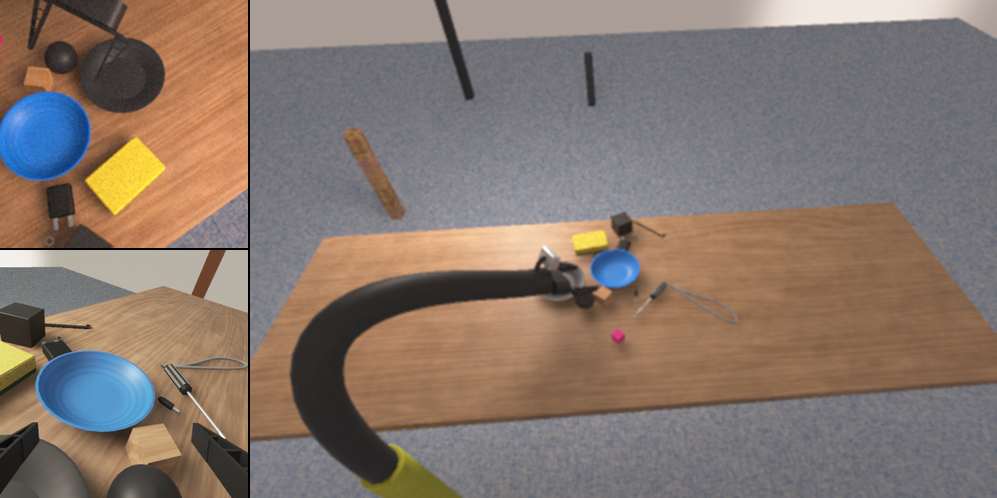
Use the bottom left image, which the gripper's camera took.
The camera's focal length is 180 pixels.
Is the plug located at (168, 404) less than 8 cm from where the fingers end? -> No.
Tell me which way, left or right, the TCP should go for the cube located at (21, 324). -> Left.
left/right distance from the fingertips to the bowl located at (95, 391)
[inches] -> 1.1 in left.
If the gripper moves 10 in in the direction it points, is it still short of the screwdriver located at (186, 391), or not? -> No.
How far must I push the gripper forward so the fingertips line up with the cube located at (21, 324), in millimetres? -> Approximately 178 mm.
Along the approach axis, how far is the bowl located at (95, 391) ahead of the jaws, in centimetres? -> Approximately 12.7 cm.
